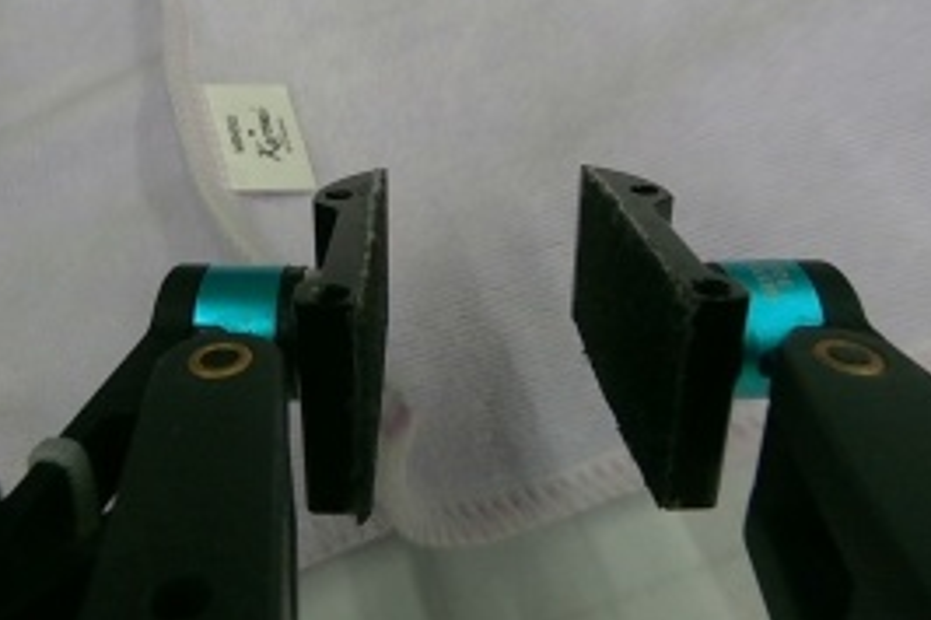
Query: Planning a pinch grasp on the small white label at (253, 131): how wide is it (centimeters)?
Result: 1.7 centimeters
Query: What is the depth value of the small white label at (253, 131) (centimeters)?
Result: 16.1 centimeters
